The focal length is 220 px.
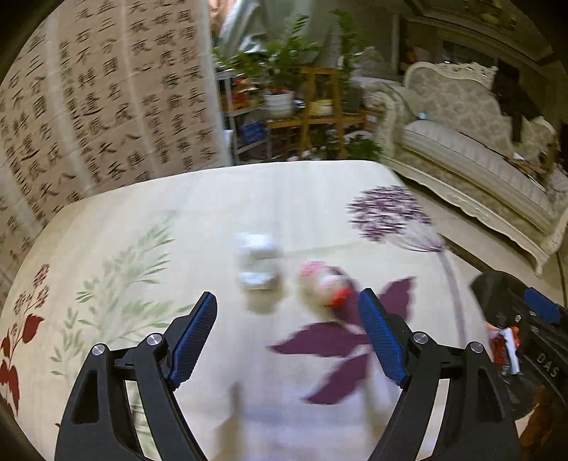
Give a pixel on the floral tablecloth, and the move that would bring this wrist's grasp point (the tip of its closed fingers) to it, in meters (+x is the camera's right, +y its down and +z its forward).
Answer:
(178, 220), offset (-0.135, -0.057, 0.117)

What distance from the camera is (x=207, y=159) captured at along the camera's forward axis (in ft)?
2.975

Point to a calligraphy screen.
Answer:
[89,106]

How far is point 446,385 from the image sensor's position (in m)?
0.099

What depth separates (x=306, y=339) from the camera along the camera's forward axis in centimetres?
14.4

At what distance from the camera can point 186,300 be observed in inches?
6.64

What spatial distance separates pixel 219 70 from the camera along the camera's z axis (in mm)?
818

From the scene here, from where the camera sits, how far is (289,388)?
11.9 cm

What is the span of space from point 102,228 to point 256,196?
0.253 meters

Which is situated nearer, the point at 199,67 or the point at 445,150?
the point at 199,67

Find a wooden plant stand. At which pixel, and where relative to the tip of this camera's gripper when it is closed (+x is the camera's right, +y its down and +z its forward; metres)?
(312, 106), offset (0.133, -0.698, 0.819)

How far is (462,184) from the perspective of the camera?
101.9 centimetres

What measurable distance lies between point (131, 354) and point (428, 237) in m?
0.266

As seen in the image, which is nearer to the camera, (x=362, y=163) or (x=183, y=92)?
(x=362, y=163)

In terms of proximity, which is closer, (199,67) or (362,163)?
(362,163)

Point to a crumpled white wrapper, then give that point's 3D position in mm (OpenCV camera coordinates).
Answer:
(258, 261), at (-21, 17, 166)

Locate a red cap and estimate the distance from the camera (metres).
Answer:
[339, 296], 0.148 metres

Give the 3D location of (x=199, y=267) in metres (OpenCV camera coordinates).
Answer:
(-0.083, 0.027, 0.195)

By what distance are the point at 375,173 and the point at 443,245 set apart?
15.7 centimetres

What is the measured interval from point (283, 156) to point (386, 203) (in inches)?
49.38

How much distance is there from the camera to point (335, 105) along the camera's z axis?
0.959 m

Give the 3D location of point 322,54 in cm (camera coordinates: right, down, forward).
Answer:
(24.5, -127.4, 108.6)
